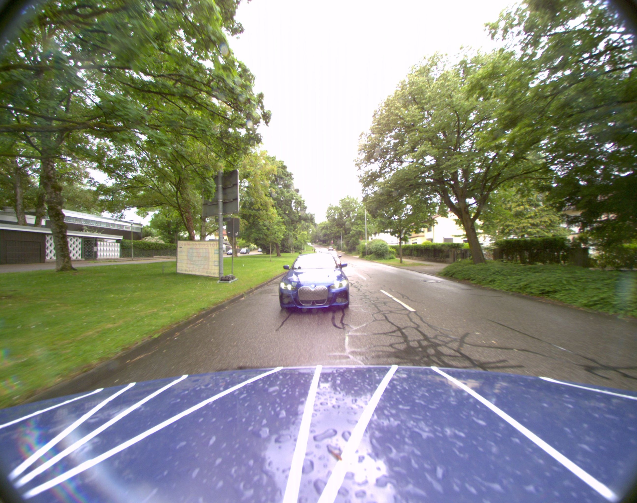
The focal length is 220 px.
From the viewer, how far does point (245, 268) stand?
16.7m

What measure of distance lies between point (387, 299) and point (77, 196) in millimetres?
29597

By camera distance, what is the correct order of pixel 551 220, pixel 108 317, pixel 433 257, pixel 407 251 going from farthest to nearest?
pixel 407 251
pixel 433 257
pixel 551 220
pixel 108 317

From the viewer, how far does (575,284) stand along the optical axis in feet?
21.8

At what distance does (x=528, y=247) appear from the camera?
42.0ft

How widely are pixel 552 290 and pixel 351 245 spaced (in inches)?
1777

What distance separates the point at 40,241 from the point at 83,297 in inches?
944

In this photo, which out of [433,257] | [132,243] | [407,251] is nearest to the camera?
[433,257]

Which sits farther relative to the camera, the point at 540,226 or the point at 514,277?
the point at 540,226

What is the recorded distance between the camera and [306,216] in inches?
1379

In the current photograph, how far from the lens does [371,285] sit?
400 inches

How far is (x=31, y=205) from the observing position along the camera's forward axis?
2455 centimetres

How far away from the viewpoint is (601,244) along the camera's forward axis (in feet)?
33.5

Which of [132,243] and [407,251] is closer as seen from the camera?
[407,251]

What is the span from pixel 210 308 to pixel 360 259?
2663cm

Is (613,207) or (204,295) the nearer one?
(204,295)

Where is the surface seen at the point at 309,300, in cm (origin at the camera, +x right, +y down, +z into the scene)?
(-25, 110, 534)

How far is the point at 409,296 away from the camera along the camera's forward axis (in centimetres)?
759

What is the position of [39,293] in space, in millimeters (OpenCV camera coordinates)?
(-8792, 1230, 7019)

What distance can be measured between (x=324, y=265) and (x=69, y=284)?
10176mm

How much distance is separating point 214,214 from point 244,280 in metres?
3.55

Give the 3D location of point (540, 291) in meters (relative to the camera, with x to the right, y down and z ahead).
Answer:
(7.06, 1.20, 7.17)

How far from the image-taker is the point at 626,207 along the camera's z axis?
26.2 feet
